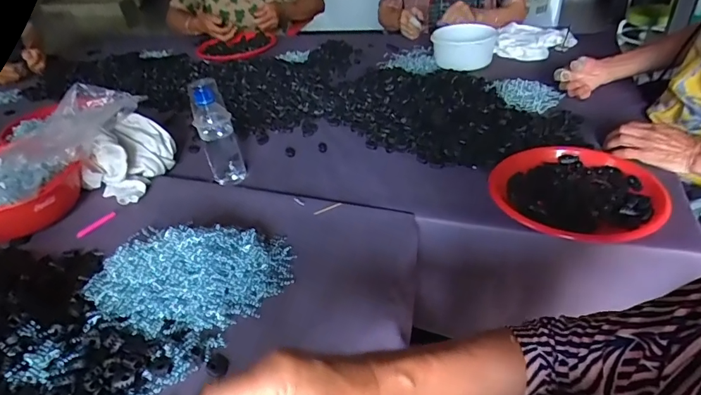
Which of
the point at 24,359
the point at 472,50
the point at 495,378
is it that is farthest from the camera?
the point at 472,50

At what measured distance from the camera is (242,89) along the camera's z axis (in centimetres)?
104.6

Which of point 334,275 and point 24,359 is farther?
point 334,275

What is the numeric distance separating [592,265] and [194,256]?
535 millimetres

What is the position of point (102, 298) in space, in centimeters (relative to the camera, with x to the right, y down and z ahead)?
(-29.6, 12.1, 50.8)

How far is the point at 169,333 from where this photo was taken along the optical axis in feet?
1.559

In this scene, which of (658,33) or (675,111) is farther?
(658,33)

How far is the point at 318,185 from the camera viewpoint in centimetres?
73.6

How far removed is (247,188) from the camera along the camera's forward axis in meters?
0.738

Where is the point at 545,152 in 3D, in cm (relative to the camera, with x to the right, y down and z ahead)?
(33.0, -7.6, 73.2)

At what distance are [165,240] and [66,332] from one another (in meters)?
0.138

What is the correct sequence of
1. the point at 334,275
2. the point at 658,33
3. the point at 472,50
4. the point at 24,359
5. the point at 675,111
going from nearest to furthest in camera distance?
the point at 24,359
the point at 334,275
the point at 675,111
the point at 472,50
the point at 658,33

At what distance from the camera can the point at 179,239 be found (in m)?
0.518

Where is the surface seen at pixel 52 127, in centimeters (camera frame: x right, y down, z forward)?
(-44.4, -10.4, 63.5)

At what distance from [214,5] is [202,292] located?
1.473 m

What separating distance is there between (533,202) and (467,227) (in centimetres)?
10.4

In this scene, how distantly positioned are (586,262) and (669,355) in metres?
0.376

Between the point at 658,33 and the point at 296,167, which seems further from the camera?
the point at 658,33

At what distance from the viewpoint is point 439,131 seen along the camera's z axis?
2.768 feet

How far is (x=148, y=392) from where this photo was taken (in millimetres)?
440

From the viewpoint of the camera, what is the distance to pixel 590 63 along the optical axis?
0.897 meters

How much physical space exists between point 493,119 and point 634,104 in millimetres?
277

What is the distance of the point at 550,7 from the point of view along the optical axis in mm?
2340
